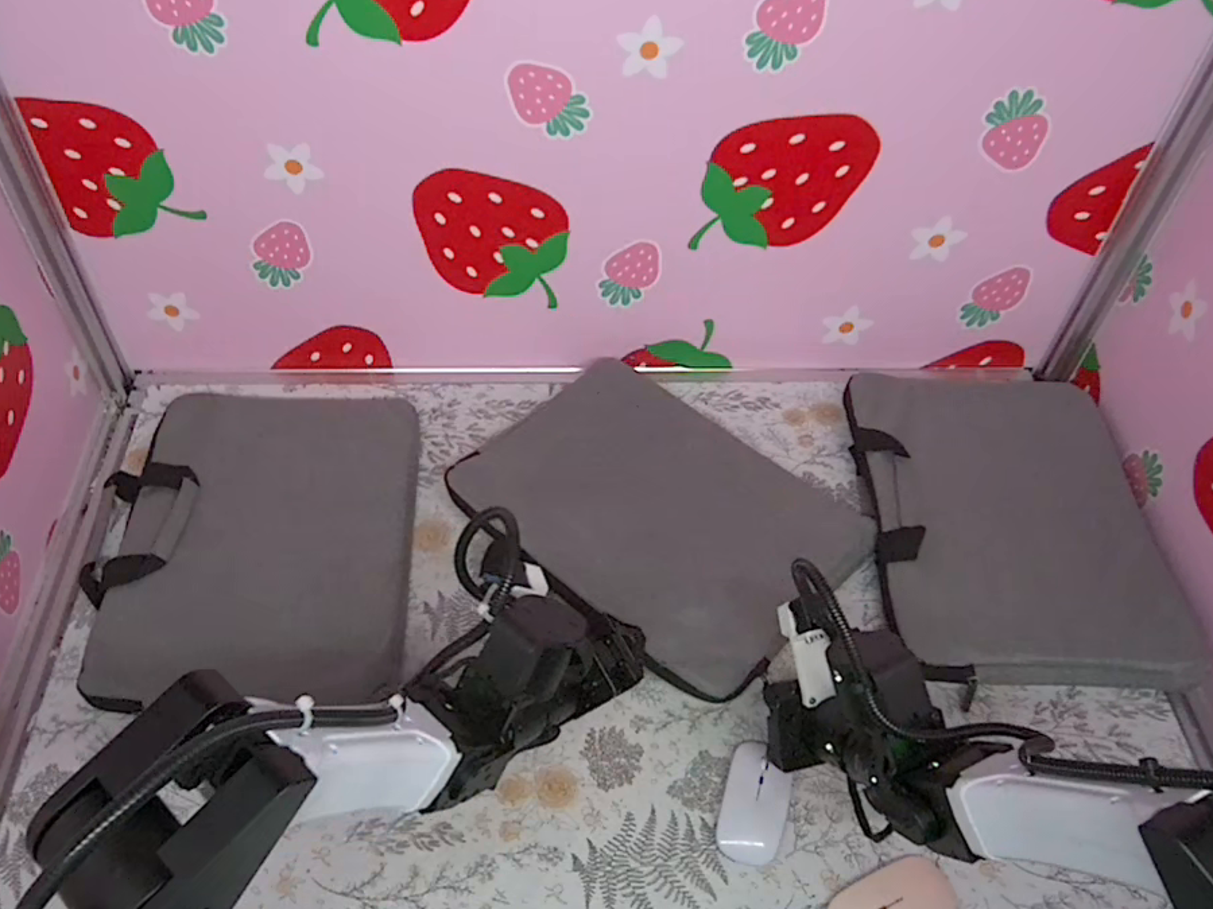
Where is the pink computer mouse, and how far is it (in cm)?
(894, 905), 81.9 cm
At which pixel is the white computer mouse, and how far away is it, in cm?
(752, 836), 86.8 cm
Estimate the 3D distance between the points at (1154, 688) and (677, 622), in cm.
46.6
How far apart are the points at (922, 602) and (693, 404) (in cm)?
36.0
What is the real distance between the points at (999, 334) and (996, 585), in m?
0.378
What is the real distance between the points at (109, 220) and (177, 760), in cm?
83.7
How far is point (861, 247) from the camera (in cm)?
112.7
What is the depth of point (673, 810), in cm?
89.2
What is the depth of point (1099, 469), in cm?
110.8
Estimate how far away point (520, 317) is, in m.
1.196
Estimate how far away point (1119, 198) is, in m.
1.087
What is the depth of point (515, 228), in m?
1.114
